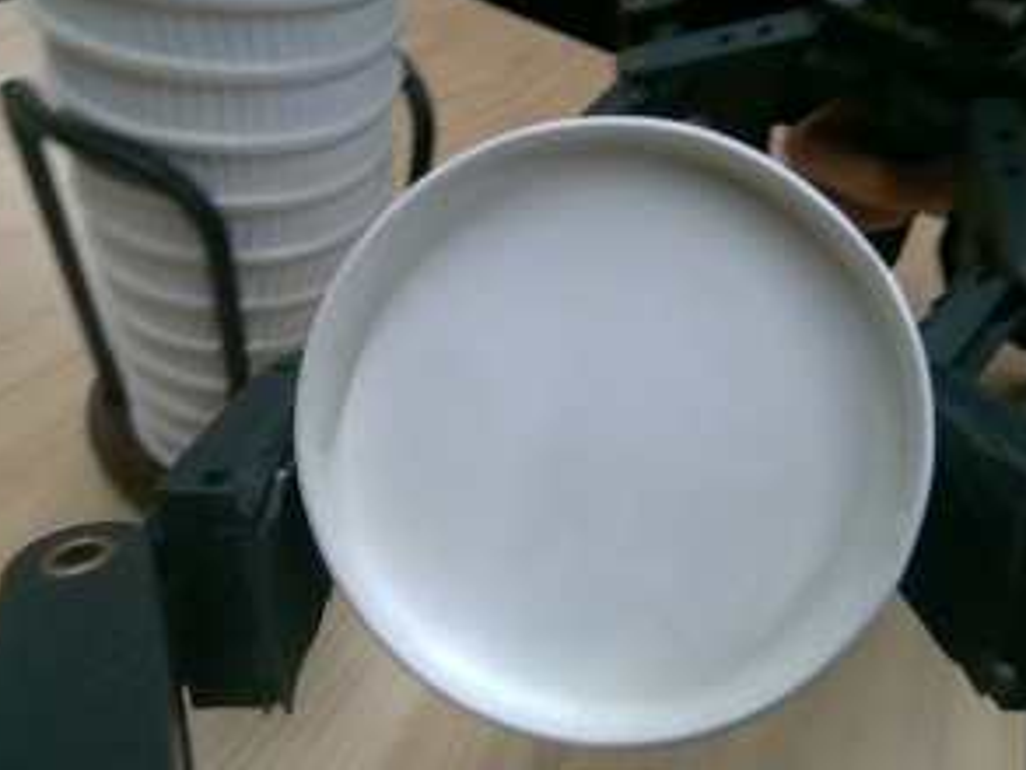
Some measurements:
I'm about to grab the cup located at column 618, row 432. How wide is it? In inches, please.
2.3 in
